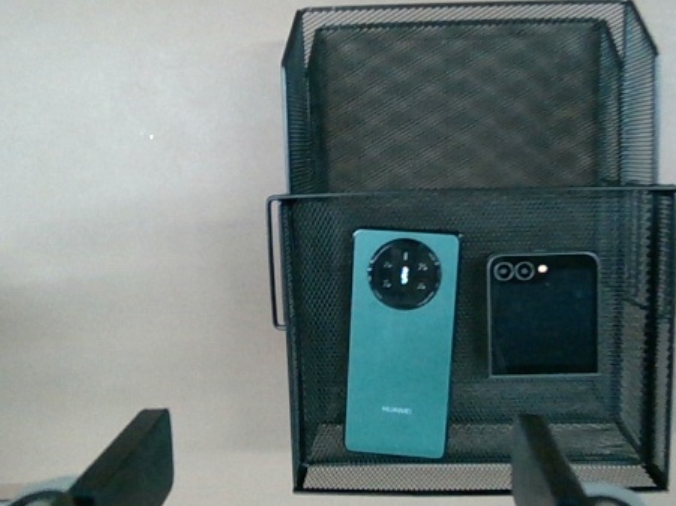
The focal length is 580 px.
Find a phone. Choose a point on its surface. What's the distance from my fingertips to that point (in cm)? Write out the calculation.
Where the fingertips would meet: pixel (347, 427), depth ~ 16.4 cm
Phone: pixel (403, 270), depth ~ 38.0 cm
Forward = object depth - fingertip depth = 38.0 - 16.4 = 21.6 cm
Right of the fingertips ~ 2.3 cm
Down from the fingertips ~ -2.5 cm
Total distance = sqrt(forward**2 + right**2 + down**2) = sqrt(21.6**2 + 2.3**2 + (-2.5)**2) = 21.9 cm
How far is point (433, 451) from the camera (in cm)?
39.2
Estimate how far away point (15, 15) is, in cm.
50.9
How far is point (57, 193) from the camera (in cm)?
52.5
